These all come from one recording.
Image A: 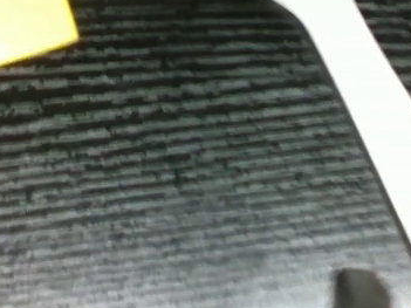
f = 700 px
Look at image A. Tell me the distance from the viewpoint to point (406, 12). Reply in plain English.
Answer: About 18.0 centimeters from the camera.
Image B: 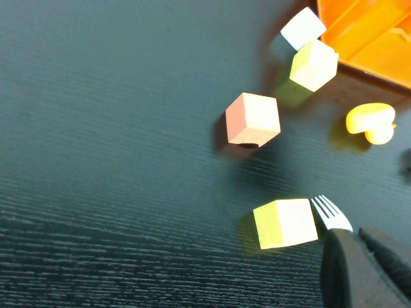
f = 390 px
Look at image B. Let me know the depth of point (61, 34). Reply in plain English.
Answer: Roughly 34.6 centimeters from the viewpoint.
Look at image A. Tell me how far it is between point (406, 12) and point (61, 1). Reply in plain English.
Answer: I'd say 9.1 centimeters.
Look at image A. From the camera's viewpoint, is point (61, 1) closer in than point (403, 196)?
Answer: yep
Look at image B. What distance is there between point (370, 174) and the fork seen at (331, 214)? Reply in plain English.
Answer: Looks like 9.6 centimeters.
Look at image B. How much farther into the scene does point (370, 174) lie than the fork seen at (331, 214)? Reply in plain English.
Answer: I'd say 6.0 centimeters.
